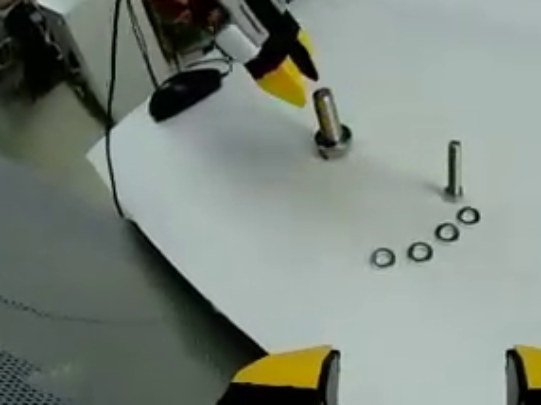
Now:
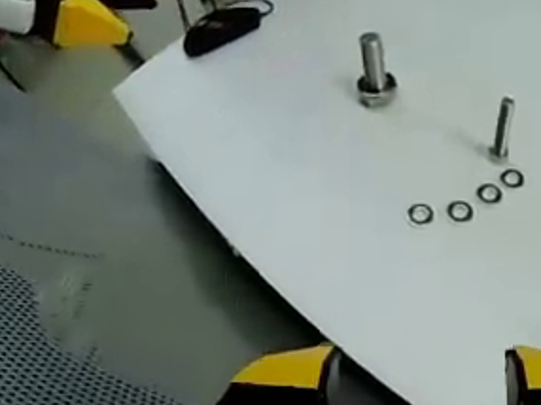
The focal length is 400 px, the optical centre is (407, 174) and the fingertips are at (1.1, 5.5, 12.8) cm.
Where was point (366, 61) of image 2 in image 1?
[320, 116]
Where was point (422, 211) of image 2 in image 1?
[384, 255]
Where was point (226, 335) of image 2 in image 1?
[208, 383]
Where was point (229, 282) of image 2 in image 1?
[208, 335]
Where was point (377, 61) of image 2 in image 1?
[331, 115]
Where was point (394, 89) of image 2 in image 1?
[350, 140]
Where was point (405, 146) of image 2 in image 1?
[363, 194]
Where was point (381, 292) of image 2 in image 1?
[350, 334]
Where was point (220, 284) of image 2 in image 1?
[200, 337]
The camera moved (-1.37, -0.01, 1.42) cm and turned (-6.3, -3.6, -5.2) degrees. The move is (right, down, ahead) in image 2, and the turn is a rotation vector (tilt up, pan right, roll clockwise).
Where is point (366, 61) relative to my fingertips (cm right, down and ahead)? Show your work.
In image 1: (320, 116)
Lens distortion: small
Without the rotation = (320, 116) rotated by (6.3, 3.6, 5.2) degrees = (352, 64)
Disparity in x = 352 − 366 = -14 px
Pixels from centre = 352 − 407 = -55 px
Depth = (focal length × move right − pixels from centre × move ahead) ÷ disparity = (400 × (-1.37) − (-55) × 1.42) ÷ (-14) = (-548 − (-78.1)) ÷ (-14) = -469.9 ÷ (-14) = 33.6 cm
Right of the camera ≈ -3.6 cm
Down from the camera ≈ -9.8 cm
From the fingertips = (right, down, depth) − fingertips = (-3.6, -9.8, 33.6) − (1.1, 5.5, 12.8) = (-4.7, -15.3, 20.8) cm
Would closing now pinch that exact spot? no
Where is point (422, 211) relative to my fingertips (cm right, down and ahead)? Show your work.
In image 1: (384, 255)
Lens distortion: small
Without the rotation = (384, 255) rotated by (6.3, 3.6, 5.2) degrees = (404, 209)
Disparity in x = 404 − 422 = -18 px
Pixels from centre = 404 − 407 = -3 px
Depth = (focal length × move right − pixels from centre × move ahead) ÷ disparity = (400 × (-1.37) − (-3) × 1.42) ÷ (-18) = (-548 − (-4.26)) ÷ (-18) = -543.74 ÷ (-18) = 30.2 cm
Right of the camera = (x − centre x) × depth ÷ focal length = (422 − 407) × 30.2 ÷ 400 = 1.1 cm
Down from the camera = (y − centre y) × depth ÷ focal length = (211 − 174) × 30.2 ÷ 400 = 2.8 cm
From the fingertips = (right, down, depth) − fingertips = (1.1, 2.8, 30.2) − (1.1, 5.5, 12.8) = (0.0, -2.7, 17.4) cm
Would closing now pinch that exact spot? no
